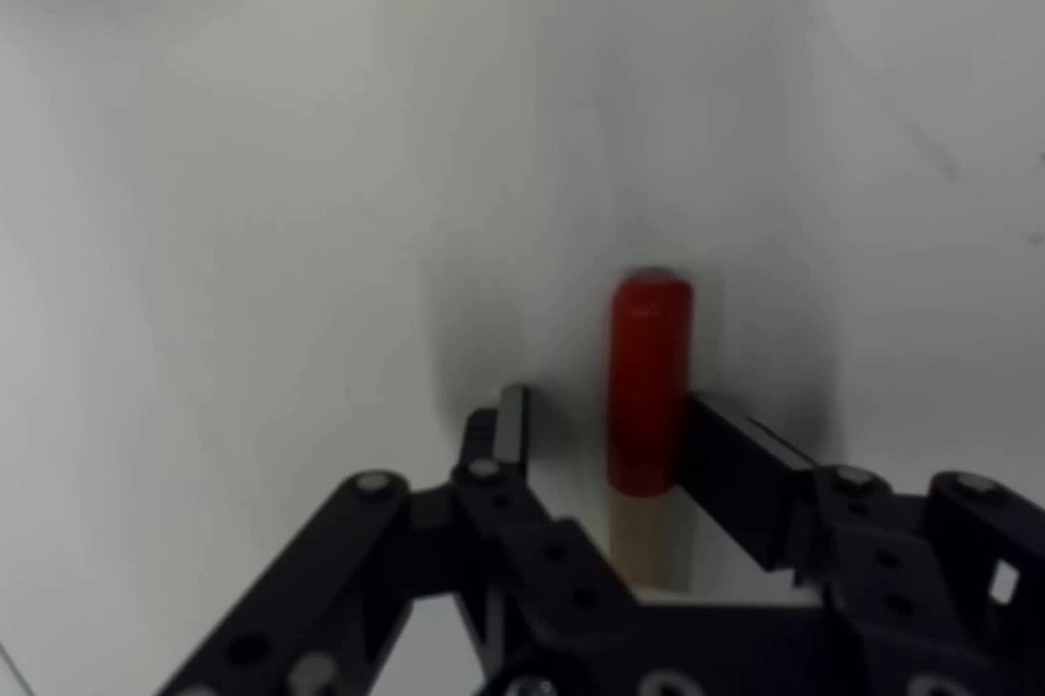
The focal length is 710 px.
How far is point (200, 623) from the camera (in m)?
0.201
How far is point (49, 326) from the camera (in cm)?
17.0
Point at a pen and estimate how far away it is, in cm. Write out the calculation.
Location: (650, 381)
Opposite edges: (607, 425), (682, 429)
Size in the image = sqrt((682 - 607)^2 + (429 - 425)^2) = 75 px
Actual size ≈ 1.6 cm
Depth = focal length * actual size / size in the image = 710 * 1.6 / 75 = 15.1 cm
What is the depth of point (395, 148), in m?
0.148
